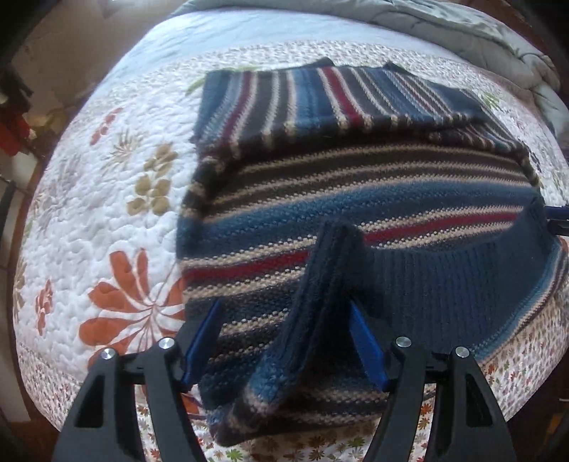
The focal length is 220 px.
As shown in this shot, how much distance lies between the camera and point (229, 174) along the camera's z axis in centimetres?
17.1

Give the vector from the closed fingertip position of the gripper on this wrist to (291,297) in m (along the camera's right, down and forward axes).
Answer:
(0.004, 0.002, 0.008)

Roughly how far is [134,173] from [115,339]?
0.175 meters

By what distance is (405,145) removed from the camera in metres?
0.184

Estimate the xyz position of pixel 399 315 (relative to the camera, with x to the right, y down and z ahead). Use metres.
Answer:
(0.074, 0.047, 0.121)

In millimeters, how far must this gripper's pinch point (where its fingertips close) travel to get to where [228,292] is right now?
37

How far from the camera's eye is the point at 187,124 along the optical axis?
22.0 centimetres

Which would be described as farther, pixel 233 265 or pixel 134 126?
pixel 134 126

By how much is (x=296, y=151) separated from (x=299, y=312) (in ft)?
0.450

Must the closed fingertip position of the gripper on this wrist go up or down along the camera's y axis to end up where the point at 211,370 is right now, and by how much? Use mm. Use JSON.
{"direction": "down", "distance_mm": 48}

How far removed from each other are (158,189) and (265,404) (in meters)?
0.199

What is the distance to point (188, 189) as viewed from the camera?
160 millimetres

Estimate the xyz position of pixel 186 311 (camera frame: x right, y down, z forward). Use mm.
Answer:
(-67, 47, 132)

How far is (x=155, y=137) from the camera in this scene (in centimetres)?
21.6

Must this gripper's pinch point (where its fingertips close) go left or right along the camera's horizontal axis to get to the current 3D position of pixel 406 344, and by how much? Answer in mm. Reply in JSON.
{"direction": "right", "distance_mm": 48}

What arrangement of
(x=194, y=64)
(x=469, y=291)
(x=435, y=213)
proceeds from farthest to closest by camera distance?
1. (x=194, y=64)
2. (x=435, y=213)
3. (x=469, y=291)

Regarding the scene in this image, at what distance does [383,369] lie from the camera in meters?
0.062

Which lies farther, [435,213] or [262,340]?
[435,213]

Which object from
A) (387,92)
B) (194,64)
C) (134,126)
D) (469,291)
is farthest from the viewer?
(194,64)

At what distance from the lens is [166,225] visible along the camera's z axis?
16.9cm

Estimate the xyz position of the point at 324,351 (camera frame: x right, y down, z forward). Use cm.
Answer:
(2.4, 6.5, 11.6)

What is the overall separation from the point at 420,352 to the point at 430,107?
26.8 cm

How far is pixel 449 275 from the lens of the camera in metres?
0.132

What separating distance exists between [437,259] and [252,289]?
14.3 cm

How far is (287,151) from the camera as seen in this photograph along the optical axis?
17.8 cm

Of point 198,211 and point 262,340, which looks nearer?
point 262,340

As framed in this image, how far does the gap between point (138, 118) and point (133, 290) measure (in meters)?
0.268
